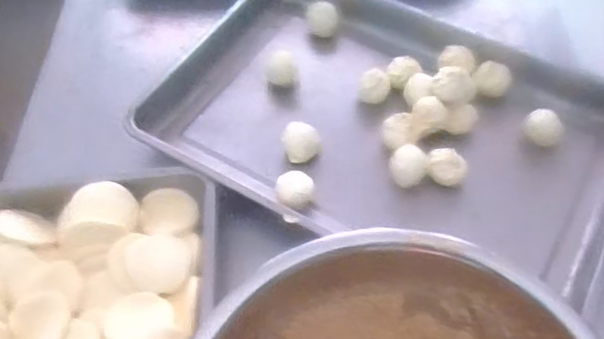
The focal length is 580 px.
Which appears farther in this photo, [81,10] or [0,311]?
[81,10]

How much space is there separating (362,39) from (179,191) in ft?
1.16

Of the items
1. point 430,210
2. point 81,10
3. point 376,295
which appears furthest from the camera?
point 81,10

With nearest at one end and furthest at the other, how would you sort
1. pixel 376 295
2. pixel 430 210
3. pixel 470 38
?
pixel 376 295
pixel 430 210
pixel 470 38

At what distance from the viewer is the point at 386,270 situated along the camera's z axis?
1.946ft

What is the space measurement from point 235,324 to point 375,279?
0.510 feet

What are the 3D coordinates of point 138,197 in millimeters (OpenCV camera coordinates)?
(-202, 34, 721)

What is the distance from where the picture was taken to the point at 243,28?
0.91 m

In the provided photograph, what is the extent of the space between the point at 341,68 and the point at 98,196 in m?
0.38

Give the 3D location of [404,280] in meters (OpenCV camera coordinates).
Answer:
(0.106, 0.116, 0.597)

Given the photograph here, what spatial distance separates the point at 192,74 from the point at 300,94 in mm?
159

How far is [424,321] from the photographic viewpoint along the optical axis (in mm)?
608

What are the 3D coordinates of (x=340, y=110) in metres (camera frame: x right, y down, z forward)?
(0.054, -0.083, 0.819)

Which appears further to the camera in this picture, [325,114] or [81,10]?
[81,10]

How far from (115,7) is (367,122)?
19.48 inches

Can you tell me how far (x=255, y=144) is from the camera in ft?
2.60

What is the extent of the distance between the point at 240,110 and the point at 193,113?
68 mm

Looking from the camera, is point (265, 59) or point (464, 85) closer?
point (464, 85)

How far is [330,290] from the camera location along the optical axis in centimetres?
58.4

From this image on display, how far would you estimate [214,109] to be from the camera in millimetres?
848

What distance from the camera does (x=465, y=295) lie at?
0.56 m

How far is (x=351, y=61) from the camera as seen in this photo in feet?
2.80

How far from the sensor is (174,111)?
2.727ft
